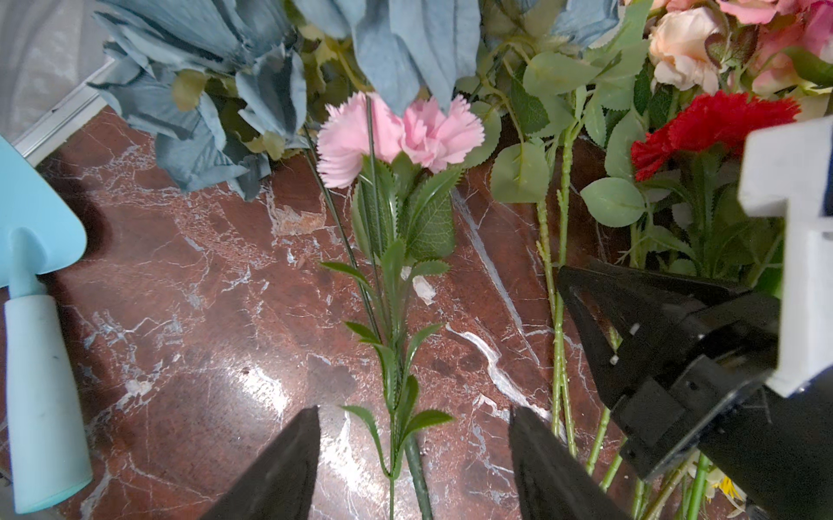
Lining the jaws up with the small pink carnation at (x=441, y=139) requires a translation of 1.1 centimeters to the right and 7.4 centimeters up.
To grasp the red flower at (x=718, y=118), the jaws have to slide right.
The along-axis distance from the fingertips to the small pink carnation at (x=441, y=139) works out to 7.3 centimeters.
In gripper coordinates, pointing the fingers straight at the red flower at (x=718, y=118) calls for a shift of 16.7 centimeters to the right and 8.1 centimeters up.
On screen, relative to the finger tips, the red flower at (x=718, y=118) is higher.
